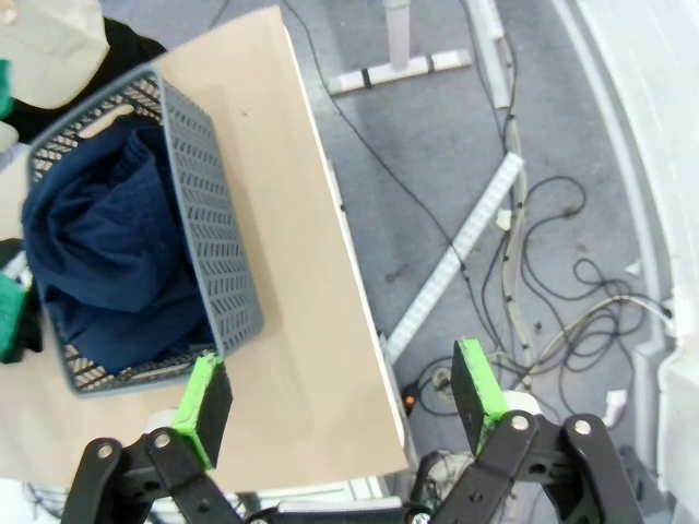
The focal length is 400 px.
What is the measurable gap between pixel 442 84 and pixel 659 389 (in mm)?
1342

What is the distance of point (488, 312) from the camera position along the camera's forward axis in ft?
4.104

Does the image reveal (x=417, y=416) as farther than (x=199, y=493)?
Yes

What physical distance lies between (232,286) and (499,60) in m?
1.285

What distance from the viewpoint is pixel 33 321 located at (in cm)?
45.3

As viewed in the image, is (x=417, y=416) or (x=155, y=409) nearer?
(x=155, y=409)

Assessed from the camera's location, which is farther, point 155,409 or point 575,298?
point 575,298

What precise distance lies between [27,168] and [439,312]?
3.854 feet

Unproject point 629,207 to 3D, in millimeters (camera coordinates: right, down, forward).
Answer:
(984, -219, 1147)

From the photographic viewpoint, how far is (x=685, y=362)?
965 mm

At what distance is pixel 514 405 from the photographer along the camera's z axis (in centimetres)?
9.8

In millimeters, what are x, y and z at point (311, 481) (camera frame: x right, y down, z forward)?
(-47, 262, 444)

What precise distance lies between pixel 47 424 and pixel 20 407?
0.091m

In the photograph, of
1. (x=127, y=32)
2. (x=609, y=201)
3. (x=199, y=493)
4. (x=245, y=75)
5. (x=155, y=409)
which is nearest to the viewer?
(x=199, y=493)

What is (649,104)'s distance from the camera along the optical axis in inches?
36.23

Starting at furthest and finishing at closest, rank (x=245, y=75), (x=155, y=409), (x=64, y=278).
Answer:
(x=155, y=409) > (x=245, y=75) > (x=64, y=278)

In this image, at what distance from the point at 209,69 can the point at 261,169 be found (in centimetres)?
15.9

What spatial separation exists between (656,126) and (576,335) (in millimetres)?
757

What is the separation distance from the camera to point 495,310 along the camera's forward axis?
1.247m

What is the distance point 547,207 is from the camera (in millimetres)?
1204

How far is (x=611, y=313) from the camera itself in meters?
1.176

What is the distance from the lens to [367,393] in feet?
1.396

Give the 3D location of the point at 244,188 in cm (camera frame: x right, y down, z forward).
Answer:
(-12.0, -9.3, 43.6)
